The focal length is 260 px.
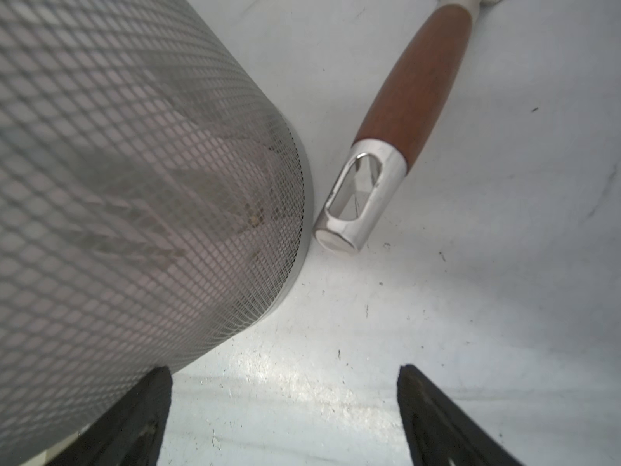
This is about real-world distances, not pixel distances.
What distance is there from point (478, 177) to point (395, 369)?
107 millimetres

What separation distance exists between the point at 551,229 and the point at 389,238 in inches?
2.76

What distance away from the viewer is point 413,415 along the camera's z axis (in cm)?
9.0

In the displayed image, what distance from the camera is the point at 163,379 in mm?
83

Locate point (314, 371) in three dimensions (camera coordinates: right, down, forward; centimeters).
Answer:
(0.1, 8.5, 17.3)

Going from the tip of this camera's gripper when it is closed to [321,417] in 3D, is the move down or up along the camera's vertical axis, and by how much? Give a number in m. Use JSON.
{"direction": "down", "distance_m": 0.059}

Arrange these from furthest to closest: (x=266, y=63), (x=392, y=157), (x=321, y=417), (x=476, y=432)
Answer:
(x=266, y=63) → (x=321, y=417) → (x=392, y=157) → (x=476, y=432)

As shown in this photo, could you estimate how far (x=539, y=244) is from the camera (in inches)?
5.36

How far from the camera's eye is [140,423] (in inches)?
2.74

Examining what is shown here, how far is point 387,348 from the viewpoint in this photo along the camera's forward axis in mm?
157

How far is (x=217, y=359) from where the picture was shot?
0.663ft

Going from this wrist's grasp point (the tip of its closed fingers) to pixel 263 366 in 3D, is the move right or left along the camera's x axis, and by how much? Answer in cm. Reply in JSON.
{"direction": "left", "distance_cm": 2.5}

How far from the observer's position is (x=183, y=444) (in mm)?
210

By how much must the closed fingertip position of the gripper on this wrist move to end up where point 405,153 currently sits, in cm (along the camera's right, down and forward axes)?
(4.3, -7.7, 0.1)

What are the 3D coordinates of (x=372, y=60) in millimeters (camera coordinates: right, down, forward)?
(38, -102, 171)

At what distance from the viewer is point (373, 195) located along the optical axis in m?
0.090

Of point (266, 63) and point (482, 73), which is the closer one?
point (482, 73)

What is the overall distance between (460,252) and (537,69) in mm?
89

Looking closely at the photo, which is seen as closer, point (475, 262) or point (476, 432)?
point (476, 432)

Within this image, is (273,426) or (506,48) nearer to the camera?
(506,48)

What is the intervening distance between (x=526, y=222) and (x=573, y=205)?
18mm

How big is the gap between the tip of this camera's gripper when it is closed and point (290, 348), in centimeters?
8.8

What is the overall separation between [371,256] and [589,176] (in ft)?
0.328

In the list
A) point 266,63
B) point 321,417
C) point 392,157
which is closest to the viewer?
point 392,157

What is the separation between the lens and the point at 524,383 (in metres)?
0.135

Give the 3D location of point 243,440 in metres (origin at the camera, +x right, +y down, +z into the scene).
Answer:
(-0.051, 0.144, 0.189)

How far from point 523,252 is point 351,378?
0.360ft
